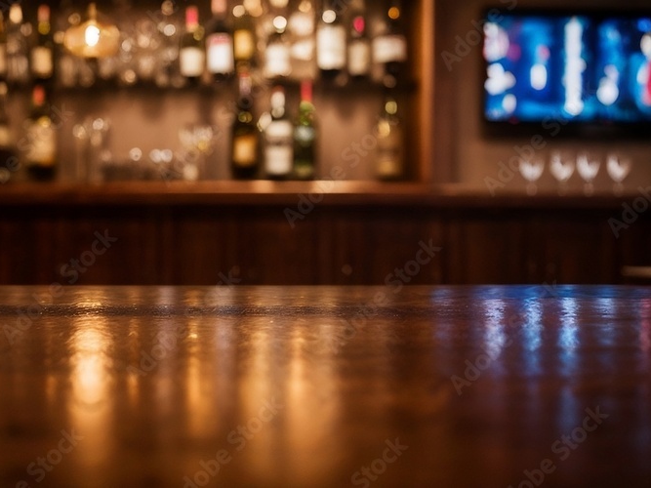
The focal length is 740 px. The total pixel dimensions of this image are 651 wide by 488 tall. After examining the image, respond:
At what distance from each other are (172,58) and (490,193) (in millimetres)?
1386

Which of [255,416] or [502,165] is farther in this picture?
[502,165]

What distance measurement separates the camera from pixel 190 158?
3.06m

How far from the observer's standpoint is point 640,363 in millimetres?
410

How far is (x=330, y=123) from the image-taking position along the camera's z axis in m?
3.25

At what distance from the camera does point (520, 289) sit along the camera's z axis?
33.3 inches

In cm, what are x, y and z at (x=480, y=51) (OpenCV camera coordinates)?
(68, -85, 332)

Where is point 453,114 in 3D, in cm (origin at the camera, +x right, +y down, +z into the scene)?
(56, -57, 330)

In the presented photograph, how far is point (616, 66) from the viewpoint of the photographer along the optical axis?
3.33 meters

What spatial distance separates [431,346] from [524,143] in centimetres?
314

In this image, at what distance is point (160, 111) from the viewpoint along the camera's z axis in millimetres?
3180

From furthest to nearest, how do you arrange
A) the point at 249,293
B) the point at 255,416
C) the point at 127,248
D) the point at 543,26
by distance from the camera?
1. the point at 543,26
2. the point at 127,248
3. the point at 249,293
4. the point at 255,416

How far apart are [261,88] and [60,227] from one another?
102 cm

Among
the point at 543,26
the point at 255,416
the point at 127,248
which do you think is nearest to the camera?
the point at 255,416

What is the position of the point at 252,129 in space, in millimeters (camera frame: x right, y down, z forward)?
(-312, -487, 3130)

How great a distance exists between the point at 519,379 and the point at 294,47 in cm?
285

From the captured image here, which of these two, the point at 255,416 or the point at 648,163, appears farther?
the point at 648,163

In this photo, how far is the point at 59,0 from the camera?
301 cm

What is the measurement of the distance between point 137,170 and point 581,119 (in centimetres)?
196

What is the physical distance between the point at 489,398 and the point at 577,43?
3.30 meters

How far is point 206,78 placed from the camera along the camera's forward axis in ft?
9.99

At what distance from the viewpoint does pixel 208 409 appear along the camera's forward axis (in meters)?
0.30

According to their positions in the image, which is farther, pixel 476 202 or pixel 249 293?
pixel 476 202
